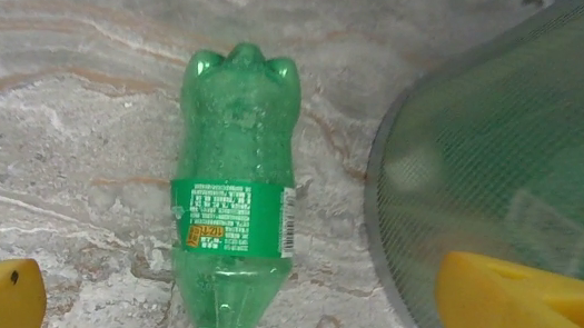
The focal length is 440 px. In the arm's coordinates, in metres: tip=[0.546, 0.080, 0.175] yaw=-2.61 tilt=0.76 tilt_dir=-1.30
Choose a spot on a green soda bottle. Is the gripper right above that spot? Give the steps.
Green soda bottle: pixel (240, 98)
Spot straight below the gripper: (186, 259)
Gap right in the image ~ 0.024 m
Gap up in the image ~ 0.072 m
Image right, in the arm's axes = (cos(yaw), sin(yaw)) = (cos(-2.61), sin(-2.61)) = (-0.862, -0.507)
Image up, in the arm's axes = (-sin(yaw), cos(yaw)) = (0.507, -0.862)
Move = gap right * image right + gap up * image up = 0.024 * (-0.862, -0.507) + 0.072 * (0.507, -0.862) = (0.016, -0.074) m
New position = tip + move = (0.546, 0.080) + (0.016, -0.074) = (0.562, 0.006) m
Length of the move = sqrt(0.016**2 + (-0.074)**2) = 0.076 m
Lined up (within 0.02 m)? 0.076 >= 0.02, so no
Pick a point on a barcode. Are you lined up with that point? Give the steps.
Barcode: pixel (290, 192)
Spot straight below the gripper: (186, 259)
Gap right in the image ~ 0.048 m
Gap up in the image ~ 0.029 m
Image right, in the arm's axes = (cos(yaw), sin(yaw)) = (cos(-2.61), sin(-2.61)) = (-0.862, -0.507)
Image up, in the arm's axes = (-sin(yaw), cos(yaw)) = (0.507, -0.862)
Move = gap right * image right + gap up * image up = 0.048 * (-0.862, -0.507) + 0.029 * (0.507, -0.862) = (-0.027, -0.049) m
New position = tip + move = (0.546, 0.080) + (-0.027, -0.049) = (0.519, 0.031) m
Length of the move = sqrt((-0.027)**2 + (-0.049)**2) = 0.056 m
Lined up (within 0.02 m)? 0.056 >= 0.02, so no
